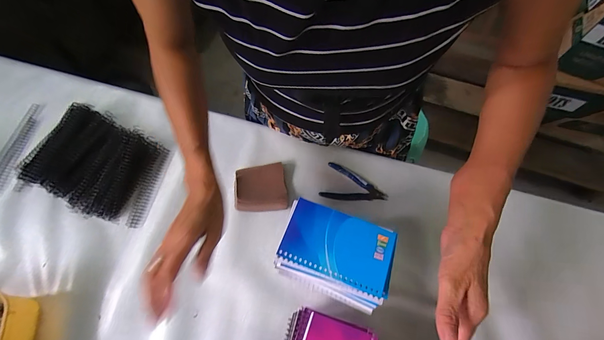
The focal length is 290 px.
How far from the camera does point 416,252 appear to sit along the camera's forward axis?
483 mm

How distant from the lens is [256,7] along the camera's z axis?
0.760 feet

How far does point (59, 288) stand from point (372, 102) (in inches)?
22.16

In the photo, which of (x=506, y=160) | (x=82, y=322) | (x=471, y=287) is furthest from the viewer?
(x=82, y=322)

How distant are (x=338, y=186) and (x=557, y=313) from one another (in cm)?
40.4

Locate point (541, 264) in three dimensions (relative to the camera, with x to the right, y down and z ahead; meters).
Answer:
(0.421, 0.167, 0.509)

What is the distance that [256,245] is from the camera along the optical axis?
0.494m

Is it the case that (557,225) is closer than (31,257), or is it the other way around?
(31,257)

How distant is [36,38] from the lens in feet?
3.873

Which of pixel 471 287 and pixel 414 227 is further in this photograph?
pixel 414 227

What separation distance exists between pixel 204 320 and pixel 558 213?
649 mm

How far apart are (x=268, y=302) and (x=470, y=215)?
31.7cm

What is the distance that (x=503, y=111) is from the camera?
32.6cm

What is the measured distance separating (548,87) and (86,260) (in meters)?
0.683

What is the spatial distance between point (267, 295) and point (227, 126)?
12.97 inches

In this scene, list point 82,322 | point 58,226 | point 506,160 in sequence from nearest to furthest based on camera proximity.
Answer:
point 506,160 < point 82,322 < point 58,226

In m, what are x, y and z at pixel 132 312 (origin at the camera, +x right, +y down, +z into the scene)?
(-0.264, 0.221, 0.450)

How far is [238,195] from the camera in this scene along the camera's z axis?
0.502m

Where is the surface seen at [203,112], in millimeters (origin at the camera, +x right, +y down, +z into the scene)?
(-138, -82, 408)

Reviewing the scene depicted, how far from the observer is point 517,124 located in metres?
0.314

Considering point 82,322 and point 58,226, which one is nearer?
point 82,322

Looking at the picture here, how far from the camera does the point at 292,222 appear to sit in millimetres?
365

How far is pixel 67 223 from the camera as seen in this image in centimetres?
49.9
